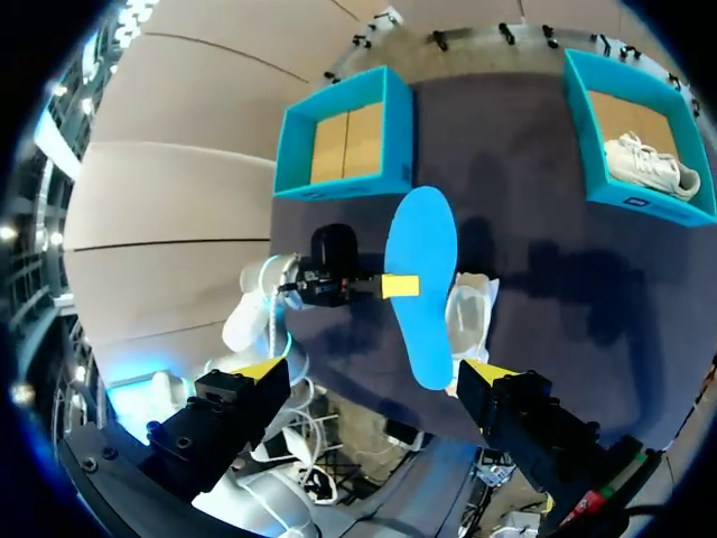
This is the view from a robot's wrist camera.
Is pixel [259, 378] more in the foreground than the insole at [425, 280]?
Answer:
yes
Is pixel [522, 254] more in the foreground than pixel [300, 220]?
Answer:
yes
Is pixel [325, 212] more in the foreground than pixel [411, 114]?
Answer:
no
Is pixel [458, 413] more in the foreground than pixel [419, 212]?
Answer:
no
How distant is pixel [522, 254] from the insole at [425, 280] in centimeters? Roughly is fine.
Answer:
~30 centimetres
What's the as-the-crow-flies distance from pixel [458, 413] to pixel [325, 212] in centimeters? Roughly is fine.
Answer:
~68 centimetres
